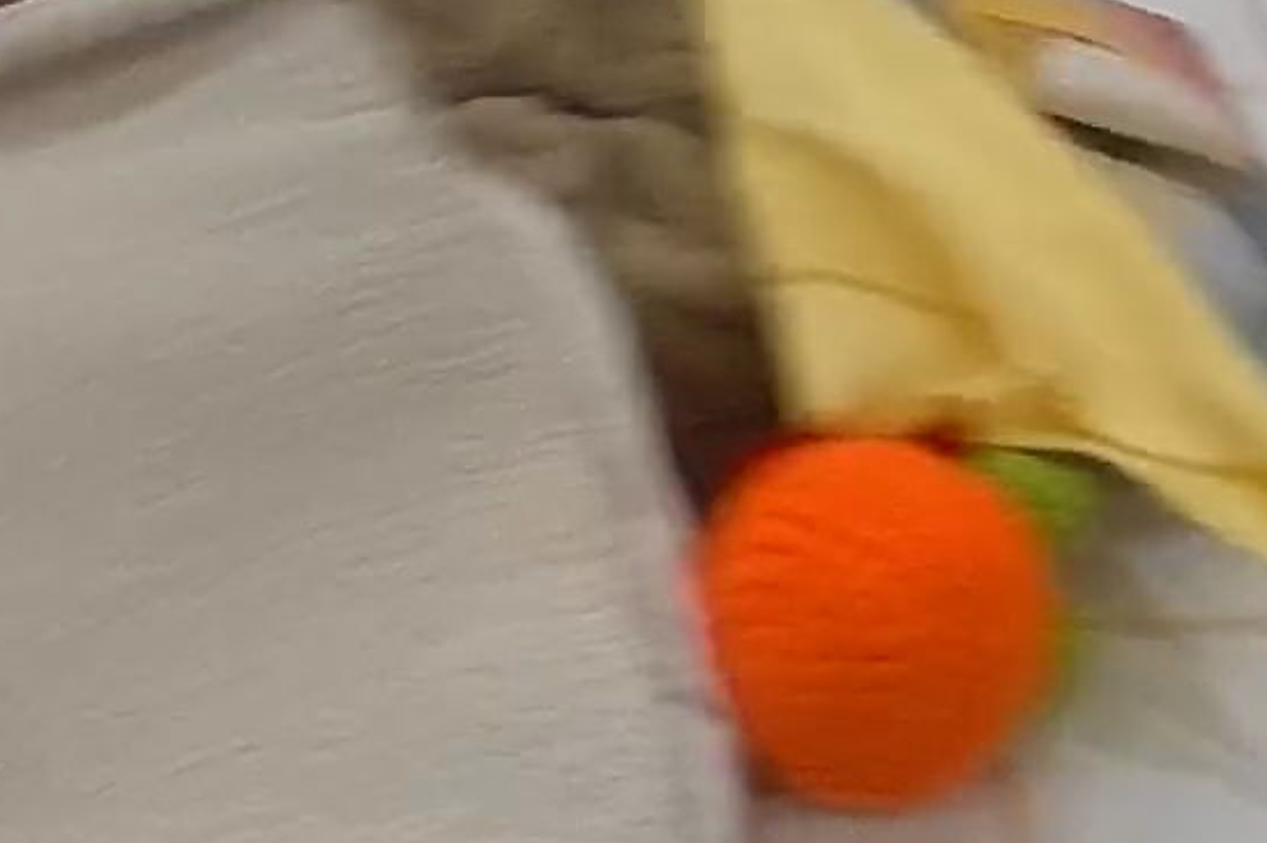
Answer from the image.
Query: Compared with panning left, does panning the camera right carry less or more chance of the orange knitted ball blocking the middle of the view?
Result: more
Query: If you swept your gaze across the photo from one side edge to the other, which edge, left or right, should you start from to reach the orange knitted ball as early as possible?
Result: right
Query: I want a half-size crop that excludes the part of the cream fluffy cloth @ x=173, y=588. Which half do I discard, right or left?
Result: left
